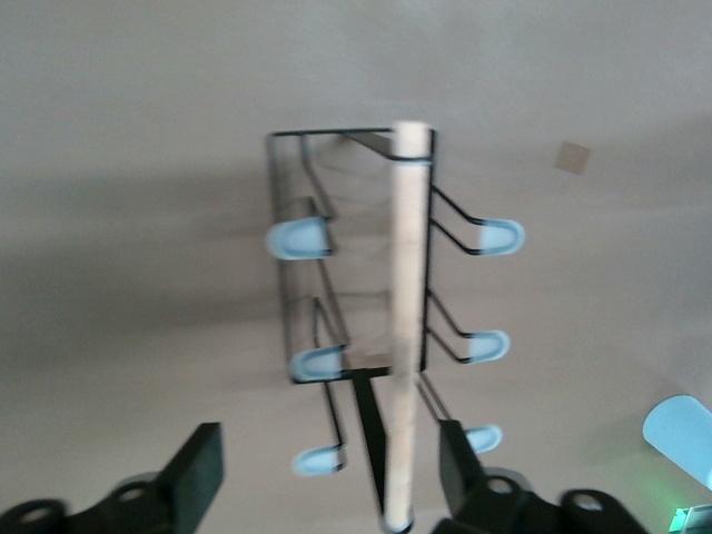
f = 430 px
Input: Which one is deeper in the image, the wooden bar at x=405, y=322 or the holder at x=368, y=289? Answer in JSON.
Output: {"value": "holder"}
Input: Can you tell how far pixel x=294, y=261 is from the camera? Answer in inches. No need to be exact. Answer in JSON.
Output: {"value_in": 15}
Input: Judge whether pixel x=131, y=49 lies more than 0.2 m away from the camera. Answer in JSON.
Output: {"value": true}
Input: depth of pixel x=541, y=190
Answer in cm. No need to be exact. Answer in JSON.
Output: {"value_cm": 38}
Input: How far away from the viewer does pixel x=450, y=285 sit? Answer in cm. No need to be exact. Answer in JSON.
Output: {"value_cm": 41}
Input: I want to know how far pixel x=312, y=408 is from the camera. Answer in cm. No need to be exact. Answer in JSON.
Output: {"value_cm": 43}
